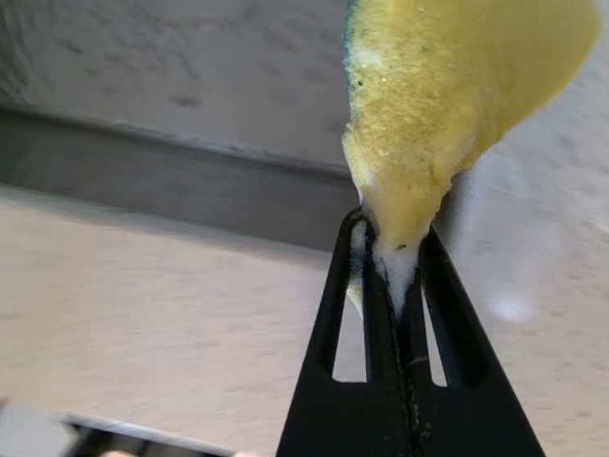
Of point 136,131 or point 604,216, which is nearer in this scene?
point 604,216

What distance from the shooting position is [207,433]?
0.807 feet

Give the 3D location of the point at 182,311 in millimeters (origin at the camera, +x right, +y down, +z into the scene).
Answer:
(-54, 37, 237)

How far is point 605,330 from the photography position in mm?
210

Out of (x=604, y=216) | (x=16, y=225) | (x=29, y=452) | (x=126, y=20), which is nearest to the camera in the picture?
(x=604, y=216)

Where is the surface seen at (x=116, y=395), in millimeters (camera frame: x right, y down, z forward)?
(-88, 78, 250)

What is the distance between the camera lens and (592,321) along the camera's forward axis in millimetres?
210

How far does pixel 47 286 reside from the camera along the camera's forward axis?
0.803 ft

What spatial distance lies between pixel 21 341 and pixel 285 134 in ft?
0.790

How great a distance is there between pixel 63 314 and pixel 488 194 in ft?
0.637

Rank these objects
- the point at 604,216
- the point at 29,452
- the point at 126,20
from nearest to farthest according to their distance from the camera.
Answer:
the point at 604,216 → the point at 126,20 → the point at 29,452

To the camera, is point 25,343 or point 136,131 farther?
point 136,131

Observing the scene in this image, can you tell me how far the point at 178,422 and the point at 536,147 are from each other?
0.198m

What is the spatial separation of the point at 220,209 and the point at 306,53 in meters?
0.188

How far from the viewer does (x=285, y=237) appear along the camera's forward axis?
248 millimetres

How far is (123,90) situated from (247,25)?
0.367ft

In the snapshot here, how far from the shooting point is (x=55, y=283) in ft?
0.801

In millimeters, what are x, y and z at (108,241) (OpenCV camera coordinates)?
(-86, 6, 237)

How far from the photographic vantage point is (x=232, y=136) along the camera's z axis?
1.394 ft

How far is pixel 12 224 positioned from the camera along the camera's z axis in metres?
0.242

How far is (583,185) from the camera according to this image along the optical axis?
0.201 m

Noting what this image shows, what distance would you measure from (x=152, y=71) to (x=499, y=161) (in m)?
0.311
